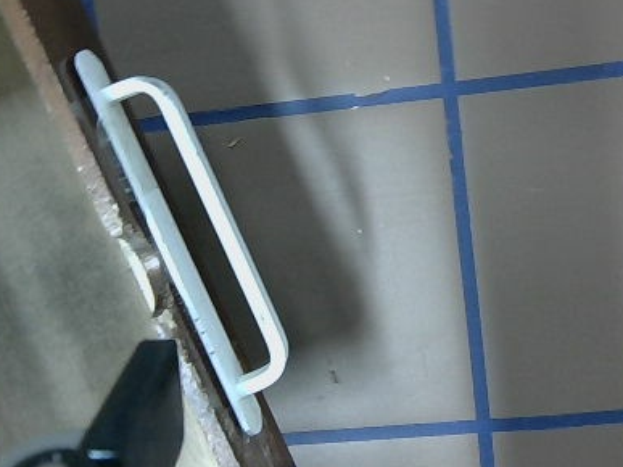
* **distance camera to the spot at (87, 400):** 47.9 cm
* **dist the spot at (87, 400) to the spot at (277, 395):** 13.1 cm
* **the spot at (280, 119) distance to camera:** 50.3 cm
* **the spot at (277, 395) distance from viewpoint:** 54.5 cm
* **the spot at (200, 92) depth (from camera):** 50.7 cm
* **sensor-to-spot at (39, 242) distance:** 46.8 cm
